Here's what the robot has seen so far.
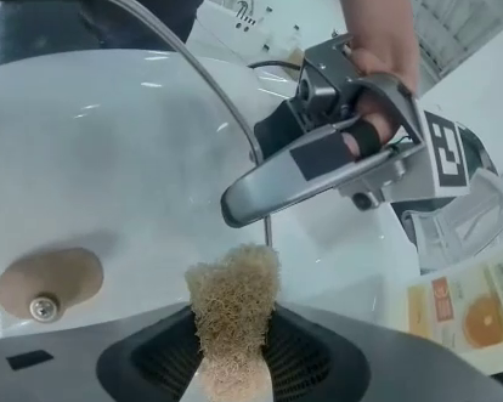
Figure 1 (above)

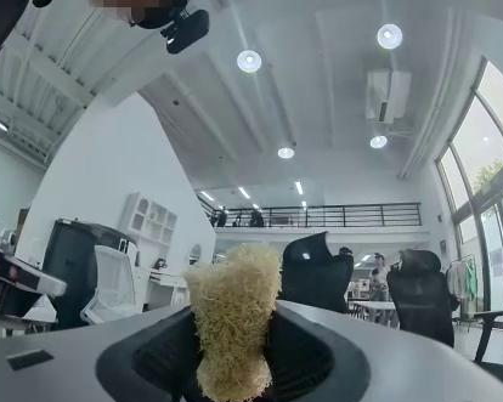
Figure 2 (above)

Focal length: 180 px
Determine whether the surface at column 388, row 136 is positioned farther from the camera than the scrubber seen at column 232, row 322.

Yes.

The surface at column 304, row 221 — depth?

557.6 centimetres.

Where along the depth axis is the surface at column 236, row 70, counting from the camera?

354.6 centimetres.

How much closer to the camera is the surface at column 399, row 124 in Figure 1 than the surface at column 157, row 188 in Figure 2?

302.8 centimetres.

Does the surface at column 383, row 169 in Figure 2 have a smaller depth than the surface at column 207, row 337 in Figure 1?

No.

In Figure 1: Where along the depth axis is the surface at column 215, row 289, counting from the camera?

8.4 centimetres.

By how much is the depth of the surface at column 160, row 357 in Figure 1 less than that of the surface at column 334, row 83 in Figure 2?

348.6 centimetres.

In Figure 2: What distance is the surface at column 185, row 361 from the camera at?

7.5 centimetres.

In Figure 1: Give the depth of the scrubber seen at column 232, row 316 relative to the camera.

8.5 centimetres.

